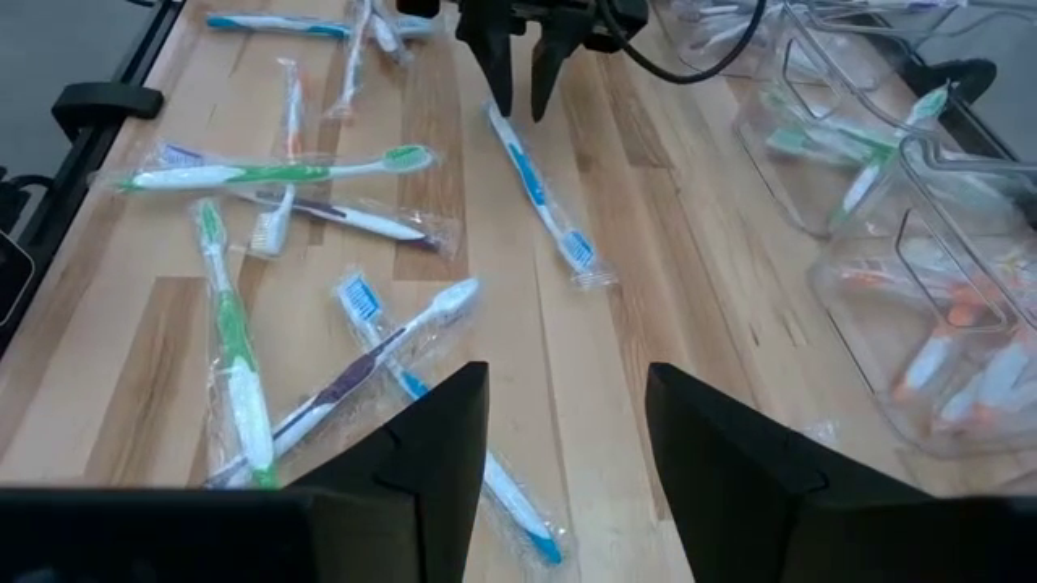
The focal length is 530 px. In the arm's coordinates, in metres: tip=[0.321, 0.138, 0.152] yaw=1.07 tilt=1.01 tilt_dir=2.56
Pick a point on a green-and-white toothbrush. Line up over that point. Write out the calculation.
Green-and-white toothbrush: at (409, 159)
Going straight down, the gripper lands at: (490, 551)
Error right in the image ~ -0.069 m
Error up in the image ~ 0.254 m
Image right, in the arm's axes = (cos(yaw), sin(yaw)) = (cos(1.07), sin(1.07)) = (0.480, 0.877)
Image up, in the arm's axes = (-sin(yaw), cos(yaw)) = (-0.877, 0.480)
Move = error right * image right + error up * image up = -0.069 * (0.480, 0.877) + 0.254 * (-0.877, 0.480) = (-0.256, 0.061) m
Goal = tip + move = (0.321, 0.138) + (-0.256, 0.061) = (0.065, 0.199) m
Distance to move = sqrt((-0.256)**2 + 0.061**2) = 0.263 m
Lined up to begin with (within 0.02 m)? 0.263 >= 0.02, so no
